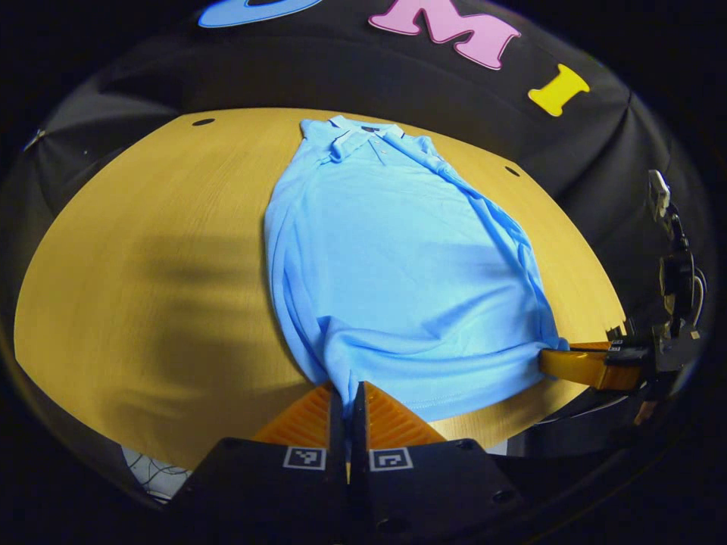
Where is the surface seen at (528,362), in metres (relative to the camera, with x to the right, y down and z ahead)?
(0.156, 0.094, 0.176)

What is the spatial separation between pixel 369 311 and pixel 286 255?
80mm

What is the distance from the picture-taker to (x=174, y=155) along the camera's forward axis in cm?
25.5

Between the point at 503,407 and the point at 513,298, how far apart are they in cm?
12.6

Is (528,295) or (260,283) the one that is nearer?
(260,283)

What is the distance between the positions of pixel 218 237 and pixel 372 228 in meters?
0.144

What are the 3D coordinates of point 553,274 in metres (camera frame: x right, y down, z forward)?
(0.294, 0.001, 0.292)

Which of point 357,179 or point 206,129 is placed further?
point 206,129

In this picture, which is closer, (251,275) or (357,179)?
(251,275)

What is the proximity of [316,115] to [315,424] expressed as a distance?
0.620 m

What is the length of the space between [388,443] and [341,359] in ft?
0.229

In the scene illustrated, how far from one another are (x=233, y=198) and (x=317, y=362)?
0.661 feet

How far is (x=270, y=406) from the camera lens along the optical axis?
0.119 m

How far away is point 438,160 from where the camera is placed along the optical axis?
0.366m

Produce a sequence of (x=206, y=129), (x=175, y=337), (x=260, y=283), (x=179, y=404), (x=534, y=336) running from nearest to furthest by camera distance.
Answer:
(x=179, y=404) → (x=175, y=337) → (x=260, y=283) → (x=534, y=336) → (x=206, y=129)

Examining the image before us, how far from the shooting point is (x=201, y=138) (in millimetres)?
300

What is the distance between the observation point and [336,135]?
1.174ft

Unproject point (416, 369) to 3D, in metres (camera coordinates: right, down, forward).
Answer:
(0.036, 0.075, 0.152)

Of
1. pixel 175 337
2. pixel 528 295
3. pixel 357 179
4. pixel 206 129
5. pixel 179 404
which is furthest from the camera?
pixel 206 129

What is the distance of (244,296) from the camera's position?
0.528 feet

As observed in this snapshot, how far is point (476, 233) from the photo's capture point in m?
0.276

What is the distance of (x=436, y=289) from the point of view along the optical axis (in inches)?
8.08

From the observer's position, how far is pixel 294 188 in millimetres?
233
